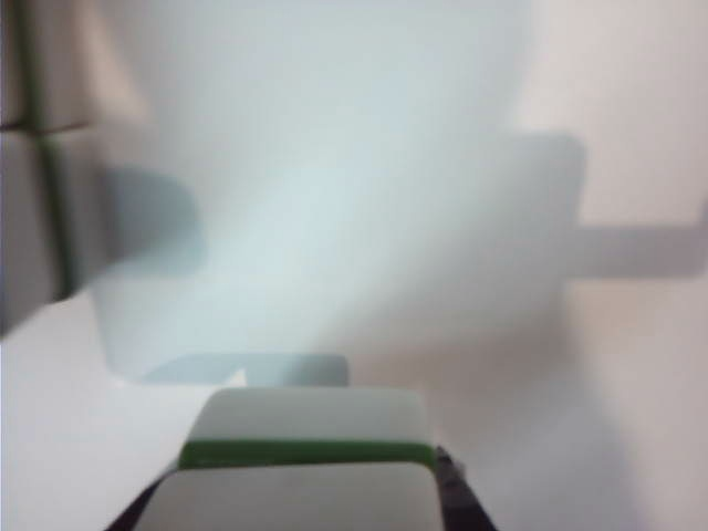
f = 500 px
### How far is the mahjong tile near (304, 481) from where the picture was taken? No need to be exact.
About 8 centimetres

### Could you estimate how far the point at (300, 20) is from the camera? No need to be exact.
About 10 centimetres

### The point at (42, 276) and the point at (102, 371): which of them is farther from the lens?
The point at (102, 371)

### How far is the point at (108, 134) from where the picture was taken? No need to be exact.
About 11 centimetres

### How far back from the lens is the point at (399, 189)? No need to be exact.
About 12 centimetres

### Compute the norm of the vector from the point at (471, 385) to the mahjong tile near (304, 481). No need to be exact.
About 7 centimetres

